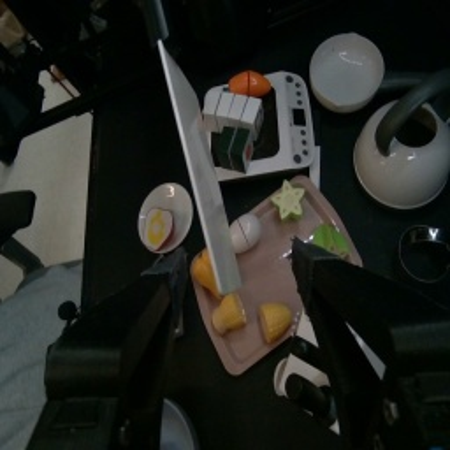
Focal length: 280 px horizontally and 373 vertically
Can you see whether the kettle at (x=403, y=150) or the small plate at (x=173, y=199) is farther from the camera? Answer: the small plate
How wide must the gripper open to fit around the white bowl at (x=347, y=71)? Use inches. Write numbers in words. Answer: four inches
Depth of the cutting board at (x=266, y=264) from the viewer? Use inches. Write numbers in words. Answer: sixteen inches
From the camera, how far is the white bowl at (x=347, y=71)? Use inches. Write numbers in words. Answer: eighteen inches
